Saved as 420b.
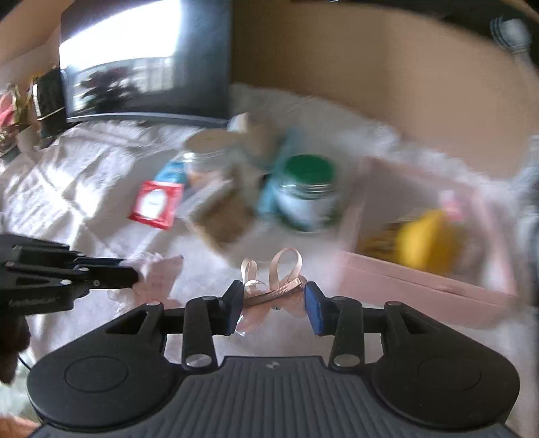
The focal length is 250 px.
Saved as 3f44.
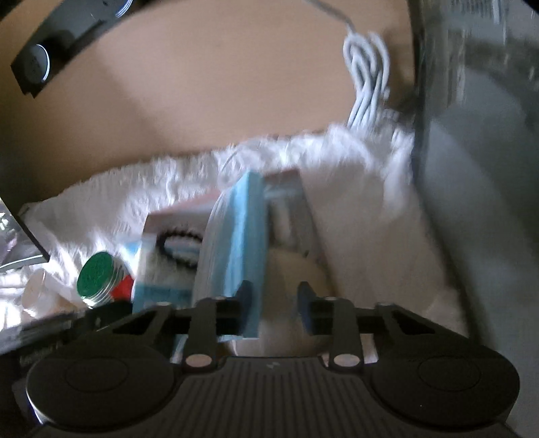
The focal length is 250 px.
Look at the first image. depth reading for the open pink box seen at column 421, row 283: 0.192 meters
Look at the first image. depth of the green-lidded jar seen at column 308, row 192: 0.268 meters
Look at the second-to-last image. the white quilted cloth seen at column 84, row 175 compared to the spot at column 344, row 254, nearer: The spot at column 344, row 254
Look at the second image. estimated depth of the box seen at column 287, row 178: 0.256 meters
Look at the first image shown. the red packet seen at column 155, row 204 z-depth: 0.332 meters
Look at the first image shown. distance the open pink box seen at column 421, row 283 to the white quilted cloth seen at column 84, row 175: 0.554 meters
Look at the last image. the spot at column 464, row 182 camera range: 0.157 meters
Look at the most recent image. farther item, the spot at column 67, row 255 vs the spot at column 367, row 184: The spot at column 67, row 255
